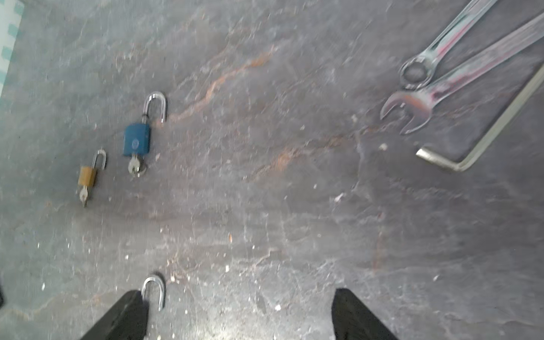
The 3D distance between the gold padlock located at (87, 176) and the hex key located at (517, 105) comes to 420 mm.
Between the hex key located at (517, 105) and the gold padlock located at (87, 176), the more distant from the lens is the gold padlock.
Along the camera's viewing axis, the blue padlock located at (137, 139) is 280 mm out.
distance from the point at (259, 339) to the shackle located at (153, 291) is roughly 122 mm
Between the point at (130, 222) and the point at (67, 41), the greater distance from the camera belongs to the point at (67, 41).
